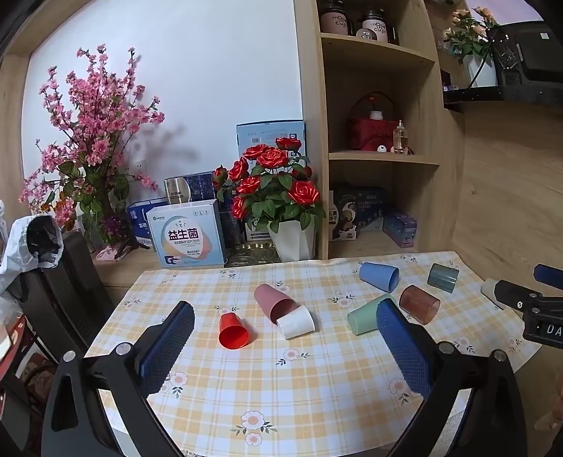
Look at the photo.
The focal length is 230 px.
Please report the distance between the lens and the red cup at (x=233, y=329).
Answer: 45.5 cm
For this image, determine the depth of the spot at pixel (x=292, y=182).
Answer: 59.6 cm
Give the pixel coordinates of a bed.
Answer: bed not visible
